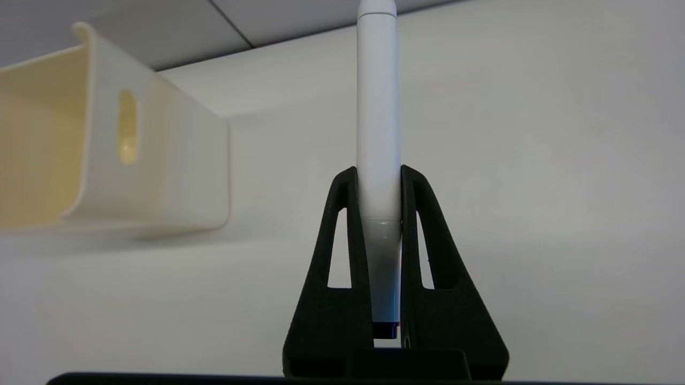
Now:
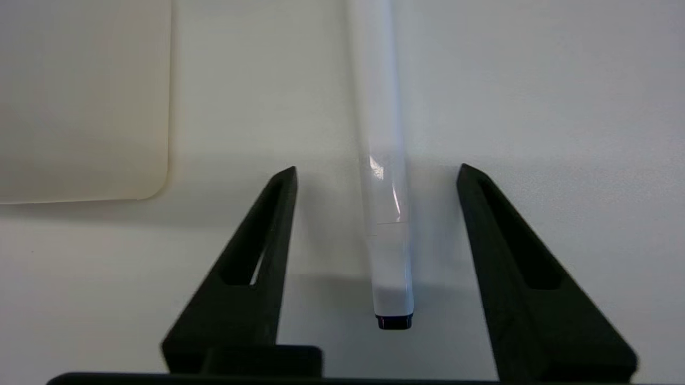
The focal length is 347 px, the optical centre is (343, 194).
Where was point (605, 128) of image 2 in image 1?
[480, 169]
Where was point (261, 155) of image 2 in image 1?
[284, 209]
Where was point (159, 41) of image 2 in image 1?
[221, 150]
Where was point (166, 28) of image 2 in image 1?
[225, 142]
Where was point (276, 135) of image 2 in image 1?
[291, 196]
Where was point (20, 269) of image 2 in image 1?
[143, 295]
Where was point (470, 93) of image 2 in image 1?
[400, 159]
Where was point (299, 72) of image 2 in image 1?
[302, 158]
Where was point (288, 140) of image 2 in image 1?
[299, 198]
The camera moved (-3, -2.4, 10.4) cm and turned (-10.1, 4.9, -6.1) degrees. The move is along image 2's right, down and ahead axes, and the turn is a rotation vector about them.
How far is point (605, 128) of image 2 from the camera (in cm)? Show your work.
Match in image 1: (480, 169)
Lens distortion: small
Without the rotation = (480, 169) rotated by (10.1, -4.9, 6.1) degrees = (455, 121)
Parallax in x = 455 - 605 = -150 px
Pixels from centre = 455 - 343 = 112 px
Depth = (focal length * move right - pixels from centre * move ahead) / parallax = (347 * (-3) - 112 * 10.4) / (-150) = (-1041 - 1164.8) / (-150) = -2205.8 / (-150) = 14.7 cm
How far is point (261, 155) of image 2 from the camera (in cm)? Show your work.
Match in image 1: (284, 209)
Lens distortion: small
Without the rotation = (284, 209) rotated by (10.1, -4.9, 6.1) degrees = (254, 139)
Parallax in y = 139 - 155 = -16 px
Pixels from centre = 139 - 194 = -55 px
Depth = (focal length * move down - pixels from centre * move ahead) / parallax = (347 * (-2.4) - (-55) * 10.4) / (-16) = (-832.8 - (-572)) / (-16) = -260.8 / (-16) = 16.3 cm
